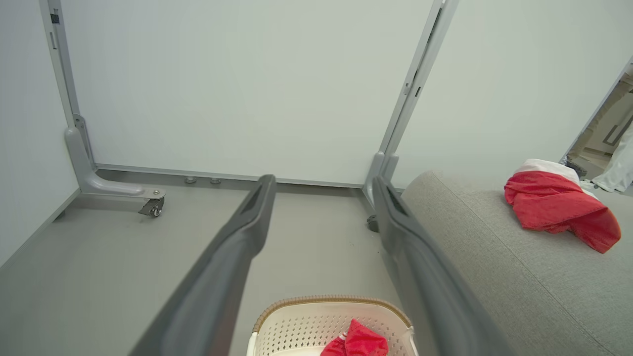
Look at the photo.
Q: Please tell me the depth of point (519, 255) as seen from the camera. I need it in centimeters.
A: Maybe 40.3 centimeters.
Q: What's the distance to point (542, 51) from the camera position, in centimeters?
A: It's roughly 83.6 centimeters from the lens.
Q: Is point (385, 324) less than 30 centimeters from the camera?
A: no
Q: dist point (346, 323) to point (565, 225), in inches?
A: About 18.1 inches.
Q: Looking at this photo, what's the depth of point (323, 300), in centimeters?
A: Roughly 45.0 centimeters from the viewpoint.
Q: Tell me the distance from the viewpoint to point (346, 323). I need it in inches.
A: About 19.2 inches from the camera.
